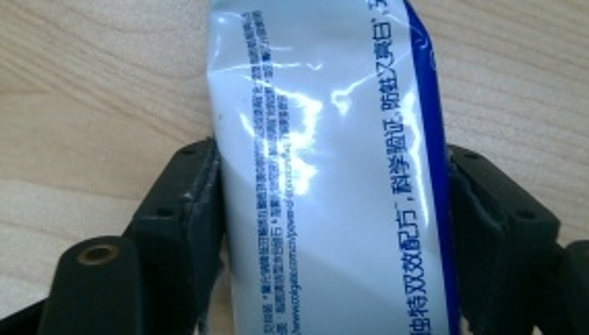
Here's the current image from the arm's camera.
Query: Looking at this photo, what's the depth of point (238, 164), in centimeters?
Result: 7.7 centimetres.
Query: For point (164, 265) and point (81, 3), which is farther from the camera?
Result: Point (81, 3).
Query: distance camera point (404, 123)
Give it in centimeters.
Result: 8.1 centimetres.
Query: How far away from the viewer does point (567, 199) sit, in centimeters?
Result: 11.4 centimetres.
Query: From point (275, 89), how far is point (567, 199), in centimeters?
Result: 8.1 centimetres.
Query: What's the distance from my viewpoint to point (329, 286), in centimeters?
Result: 7.9 centimetres.
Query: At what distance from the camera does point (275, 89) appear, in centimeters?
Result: 8.7 centimetres.
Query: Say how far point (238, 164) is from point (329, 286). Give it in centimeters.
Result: 2.7 centimetres.
